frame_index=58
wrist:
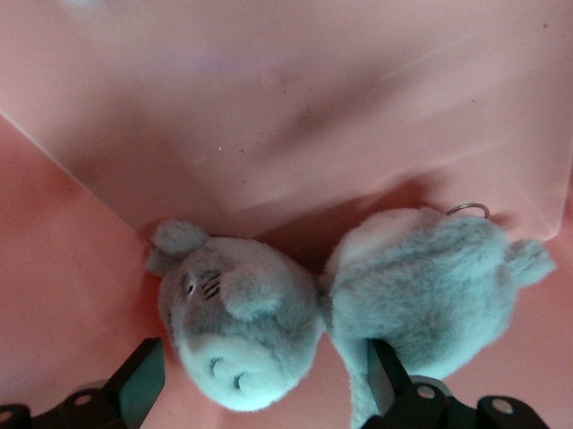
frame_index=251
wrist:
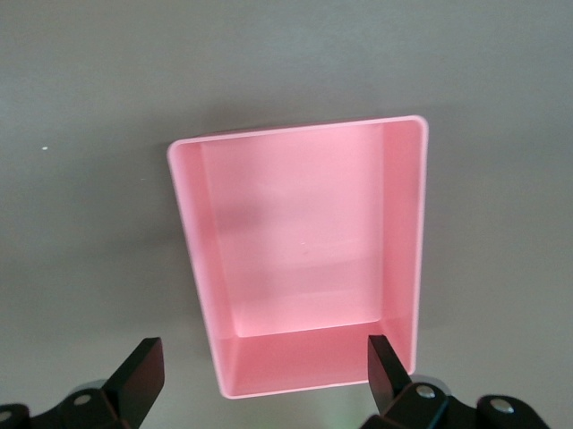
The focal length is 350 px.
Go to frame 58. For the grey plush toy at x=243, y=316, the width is 0.080m.
